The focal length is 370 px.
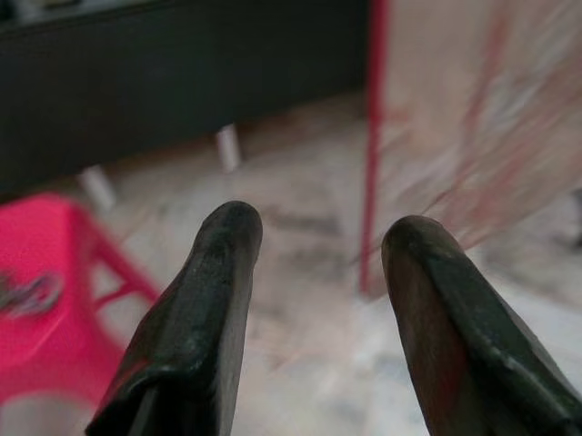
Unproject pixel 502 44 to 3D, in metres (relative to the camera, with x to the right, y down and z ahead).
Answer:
(0.220, -0.182, 0.383)

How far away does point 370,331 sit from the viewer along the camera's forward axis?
2.654 feet

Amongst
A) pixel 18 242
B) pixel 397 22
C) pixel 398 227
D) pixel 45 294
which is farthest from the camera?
pixel 18 242

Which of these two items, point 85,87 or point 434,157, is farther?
point 85,87

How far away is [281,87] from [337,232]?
16.15 inches

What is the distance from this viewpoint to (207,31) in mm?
815

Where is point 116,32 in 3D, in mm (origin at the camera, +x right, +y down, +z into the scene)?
(-378, -404, 793)

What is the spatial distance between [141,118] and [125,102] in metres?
0.049

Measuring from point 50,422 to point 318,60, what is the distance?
1.007m

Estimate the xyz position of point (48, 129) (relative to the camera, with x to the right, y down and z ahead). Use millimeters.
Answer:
(-549, -202, 830)

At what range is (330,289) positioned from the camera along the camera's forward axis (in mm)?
881

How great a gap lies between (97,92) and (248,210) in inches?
34.80

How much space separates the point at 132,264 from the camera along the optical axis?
69.6 centimetres

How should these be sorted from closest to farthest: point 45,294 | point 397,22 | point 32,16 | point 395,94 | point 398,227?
point 398,227, point 397,22, point 395,94, point 45,294, point 32,16

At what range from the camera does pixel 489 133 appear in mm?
468

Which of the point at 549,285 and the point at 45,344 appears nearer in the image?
the point at 45,344

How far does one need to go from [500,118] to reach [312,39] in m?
0.577

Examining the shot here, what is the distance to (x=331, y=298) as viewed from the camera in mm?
865

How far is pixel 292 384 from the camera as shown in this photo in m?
0.748

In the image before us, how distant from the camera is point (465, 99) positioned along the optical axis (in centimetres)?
40.6

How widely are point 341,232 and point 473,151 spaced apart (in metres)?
0.547

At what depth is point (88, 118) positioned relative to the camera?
0.842 metres

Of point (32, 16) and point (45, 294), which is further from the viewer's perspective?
point (32, 16)
